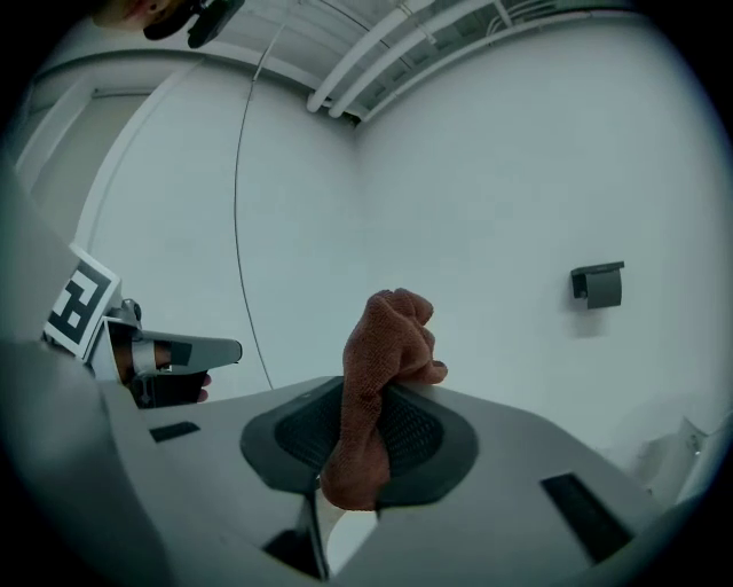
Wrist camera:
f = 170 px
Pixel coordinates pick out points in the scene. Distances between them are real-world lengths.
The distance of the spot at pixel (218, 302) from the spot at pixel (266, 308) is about 21 cm.
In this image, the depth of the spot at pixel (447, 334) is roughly 76 cm.
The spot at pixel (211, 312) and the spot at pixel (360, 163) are 145 cm apart.
